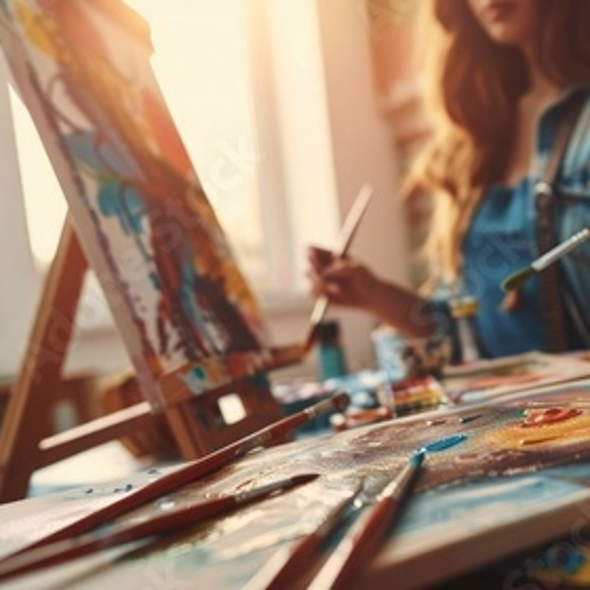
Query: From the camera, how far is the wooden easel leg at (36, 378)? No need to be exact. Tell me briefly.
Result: 1132 millimetres from the camera.
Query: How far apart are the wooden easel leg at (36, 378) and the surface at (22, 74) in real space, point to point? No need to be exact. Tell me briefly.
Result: Somewhere around 313 millimetres.
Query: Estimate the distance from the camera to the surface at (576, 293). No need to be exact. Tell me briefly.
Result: 1634 millimetres.
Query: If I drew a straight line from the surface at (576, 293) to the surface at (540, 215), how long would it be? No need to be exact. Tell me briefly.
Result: approx 136 millimetres
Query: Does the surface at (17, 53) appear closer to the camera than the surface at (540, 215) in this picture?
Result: yes
